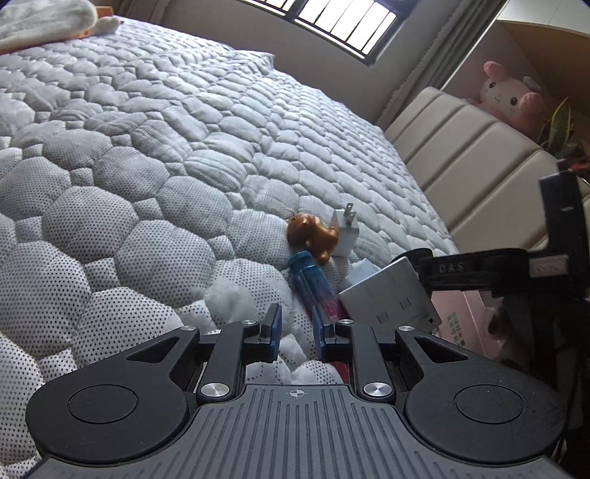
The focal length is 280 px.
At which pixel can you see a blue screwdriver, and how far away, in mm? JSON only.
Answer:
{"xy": [313, 287], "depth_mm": 217}

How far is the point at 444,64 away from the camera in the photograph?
138.4 cm

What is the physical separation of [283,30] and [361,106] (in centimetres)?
80.7

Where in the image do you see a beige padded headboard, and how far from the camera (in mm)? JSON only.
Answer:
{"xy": [461, 154], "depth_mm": 645}

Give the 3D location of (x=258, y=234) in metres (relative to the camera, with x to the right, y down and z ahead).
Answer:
(-0.034, -0.008, 0.251)

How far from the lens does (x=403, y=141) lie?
0.952m

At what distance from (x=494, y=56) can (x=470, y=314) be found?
1.240m

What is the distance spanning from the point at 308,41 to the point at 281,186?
5.975 ft

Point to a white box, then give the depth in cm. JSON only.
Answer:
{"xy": [389, 295], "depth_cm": 22.8}

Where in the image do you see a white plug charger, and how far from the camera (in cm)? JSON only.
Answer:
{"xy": [345, 230], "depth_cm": 27.0}

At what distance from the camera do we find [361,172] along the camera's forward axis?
53.7 centimetres

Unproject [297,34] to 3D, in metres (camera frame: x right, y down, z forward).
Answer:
(0.008, -1.455, 1.522)

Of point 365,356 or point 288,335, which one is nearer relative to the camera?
point 365,356

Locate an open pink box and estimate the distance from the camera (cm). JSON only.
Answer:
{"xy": [468, 324], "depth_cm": 25.9}

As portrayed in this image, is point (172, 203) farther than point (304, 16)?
No

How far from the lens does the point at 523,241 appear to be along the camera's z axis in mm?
396

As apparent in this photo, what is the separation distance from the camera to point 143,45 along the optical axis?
511mm

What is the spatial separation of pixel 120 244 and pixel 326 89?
1985mm

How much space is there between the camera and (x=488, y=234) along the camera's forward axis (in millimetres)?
483

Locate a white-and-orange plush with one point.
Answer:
(47, 18)

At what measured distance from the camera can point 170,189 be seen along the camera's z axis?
0.740 ft

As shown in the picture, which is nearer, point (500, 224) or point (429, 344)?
point (429, 344)

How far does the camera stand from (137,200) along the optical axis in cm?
19.8
